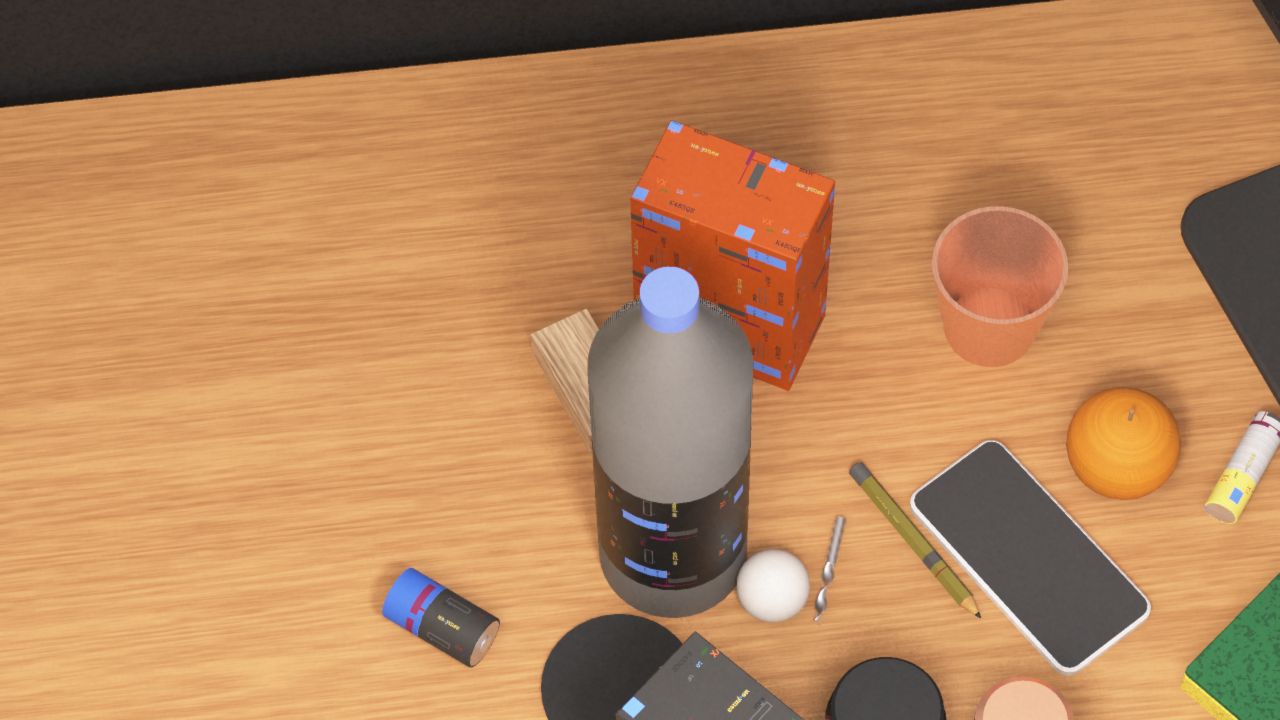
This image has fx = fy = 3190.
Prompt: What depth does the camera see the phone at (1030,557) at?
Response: Maybe 6.2 feet.

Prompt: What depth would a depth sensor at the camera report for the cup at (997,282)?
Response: 6.4 feet.

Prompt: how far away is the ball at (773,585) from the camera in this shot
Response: 6.0 feet, roughly.

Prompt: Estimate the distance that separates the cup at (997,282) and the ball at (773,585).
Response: Close to 0.9 feet.

